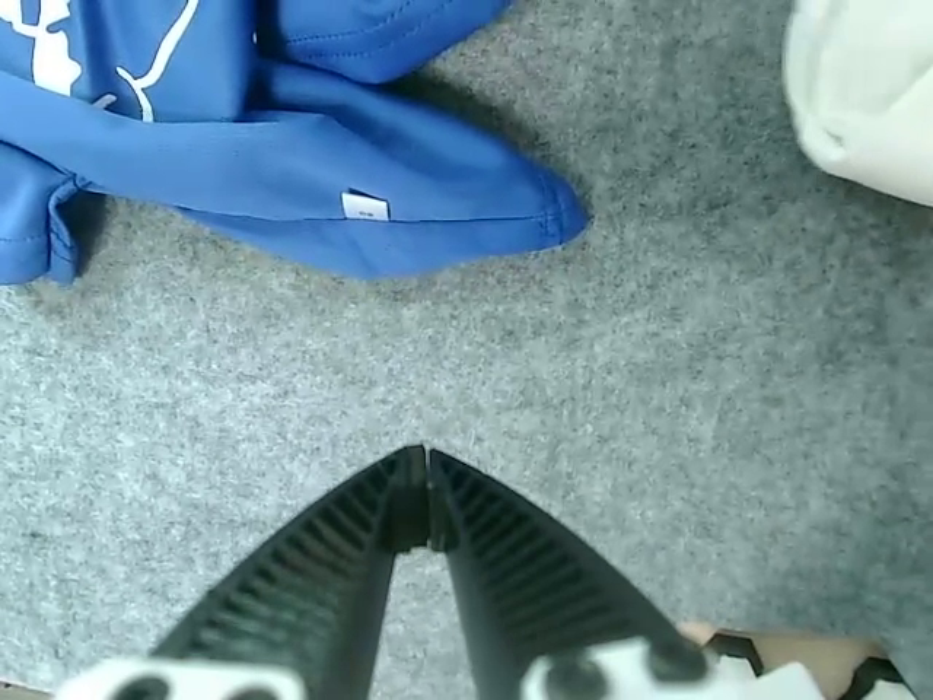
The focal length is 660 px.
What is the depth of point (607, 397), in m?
0.238
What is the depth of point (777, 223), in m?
0.219
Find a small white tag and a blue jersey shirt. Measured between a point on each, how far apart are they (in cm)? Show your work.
Small white tag: at (365, 207), depth: about 20.3 cm
Blue jersey shirt: at (215, 110), depth: about 18.6 cm
Difference across the image: about 4.6 cm
Depth difference = 20.3 - 18.6 = 1.7 cm
Straight-line distance = sqrt(difference across the image^2 + depth difference^2) = sqrt(4.6^2 + 1.7^2) = 4.9 cm
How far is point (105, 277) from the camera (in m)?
0.258
